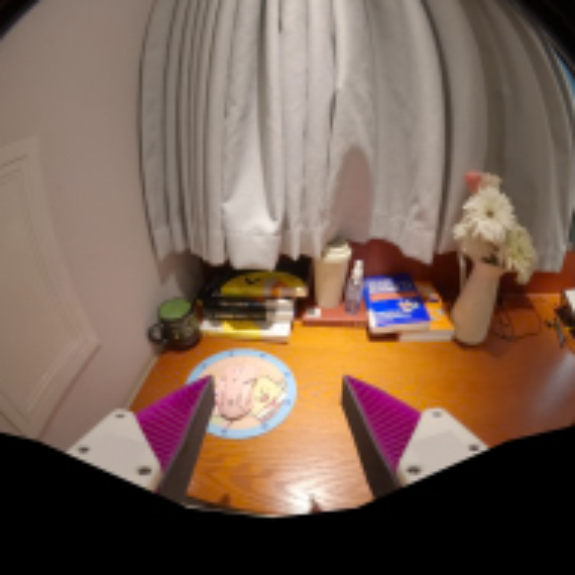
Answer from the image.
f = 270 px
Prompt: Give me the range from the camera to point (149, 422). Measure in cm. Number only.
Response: 9.4

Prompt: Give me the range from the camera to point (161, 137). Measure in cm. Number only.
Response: 44.4

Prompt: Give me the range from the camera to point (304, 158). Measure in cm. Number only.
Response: 43.2

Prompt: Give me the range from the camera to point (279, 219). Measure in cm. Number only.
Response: 45.5

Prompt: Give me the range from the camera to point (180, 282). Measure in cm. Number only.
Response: 65.9

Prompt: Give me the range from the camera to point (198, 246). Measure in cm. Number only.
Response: 52.8

